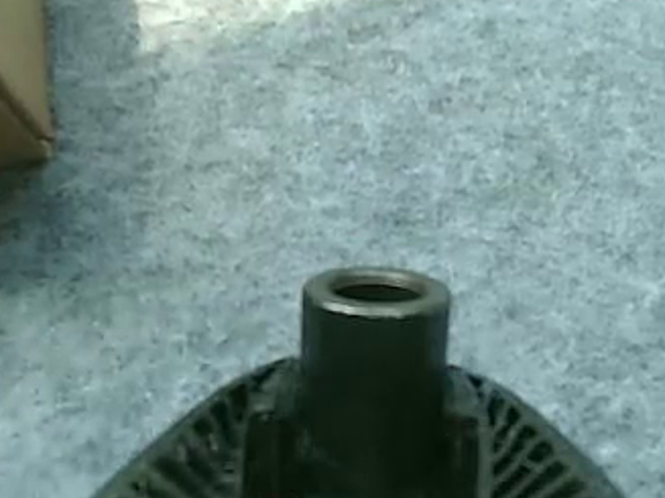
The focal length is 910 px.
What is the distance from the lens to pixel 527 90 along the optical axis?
183 millimetres

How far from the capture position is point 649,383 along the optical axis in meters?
0.160

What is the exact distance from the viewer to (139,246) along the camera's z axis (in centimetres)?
17.9

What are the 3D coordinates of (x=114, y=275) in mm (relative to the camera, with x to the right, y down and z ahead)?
(-41, 5, 178)

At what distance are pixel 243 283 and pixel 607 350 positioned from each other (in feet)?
0.224

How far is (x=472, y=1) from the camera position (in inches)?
7.53

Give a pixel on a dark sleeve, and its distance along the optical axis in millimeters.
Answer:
[373, 427], 108 millimeters

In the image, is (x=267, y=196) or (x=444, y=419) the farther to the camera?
(x=267, y=196)

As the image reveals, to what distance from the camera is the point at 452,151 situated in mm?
180

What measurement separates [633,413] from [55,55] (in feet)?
0.444

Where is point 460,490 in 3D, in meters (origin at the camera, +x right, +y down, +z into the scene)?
(0.015, 0.029, 0.110)

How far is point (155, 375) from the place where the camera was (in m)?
0.171

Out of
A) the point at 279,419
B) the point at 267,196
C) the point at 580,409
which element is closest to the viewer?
the point at 279,419

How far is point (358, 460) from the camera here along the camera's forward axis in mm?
109

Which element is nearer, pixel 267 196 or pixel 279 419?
pixel 279 419

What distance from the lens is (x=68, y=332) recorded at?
0.175 m

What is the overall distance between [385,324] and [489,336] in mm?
66

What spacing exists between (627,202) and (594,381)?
3.6 centimetres
